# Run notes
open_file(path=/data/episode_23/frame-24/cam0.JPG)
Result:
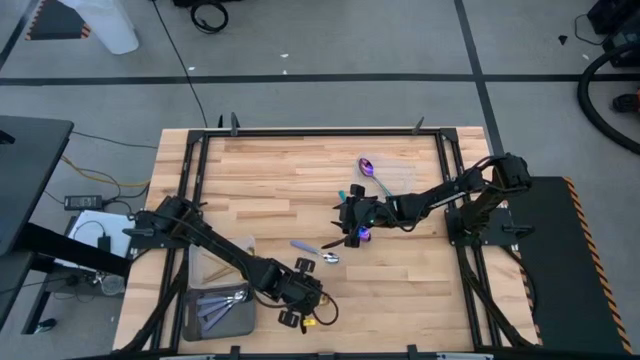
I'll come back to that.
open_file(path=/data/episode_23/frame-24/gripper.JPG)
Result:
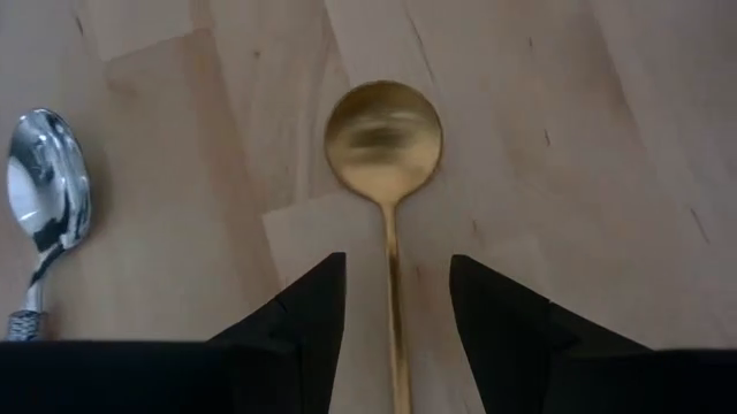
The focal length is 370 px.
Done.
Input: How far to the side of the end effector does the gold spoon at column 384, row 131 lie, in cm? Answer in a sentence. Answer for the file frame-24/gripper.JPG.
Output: It's 0.6 cm left.
